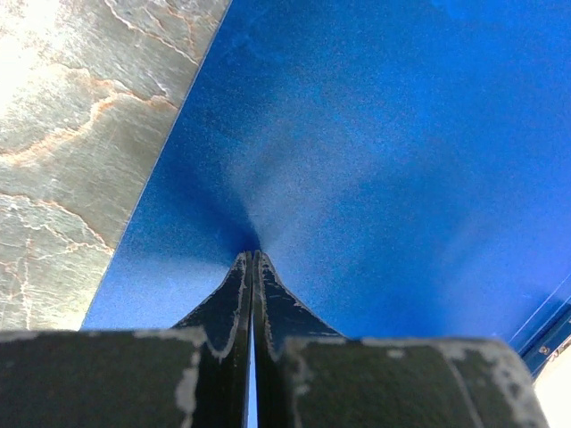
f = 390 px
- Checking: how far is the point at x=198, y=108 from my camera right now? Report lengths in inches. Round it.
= 5
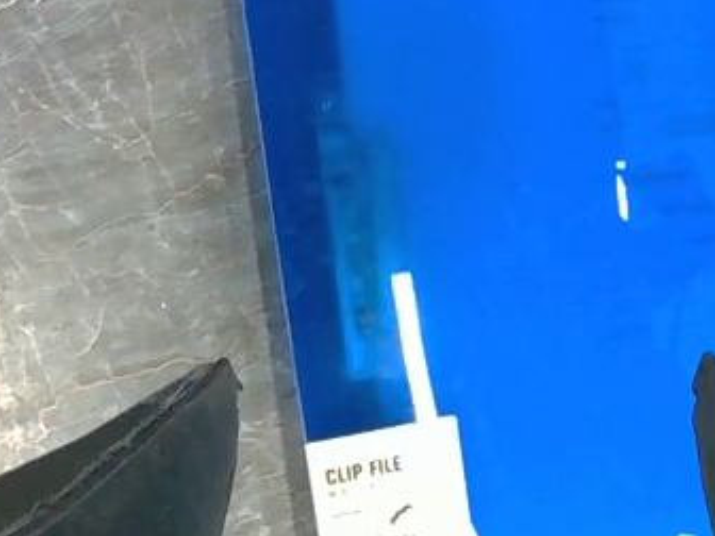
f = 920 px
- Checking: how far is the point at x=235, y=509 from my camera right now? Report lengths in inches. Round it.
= 13
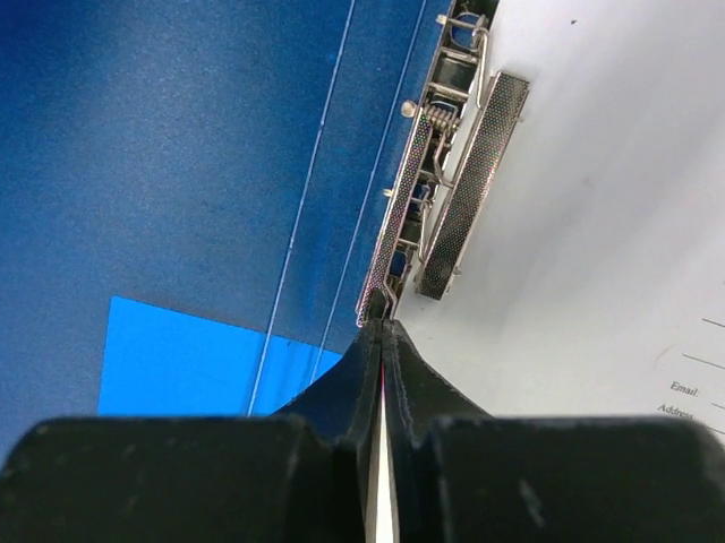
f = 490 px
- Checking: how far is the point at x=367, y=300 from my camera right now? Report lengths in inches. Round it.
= 6
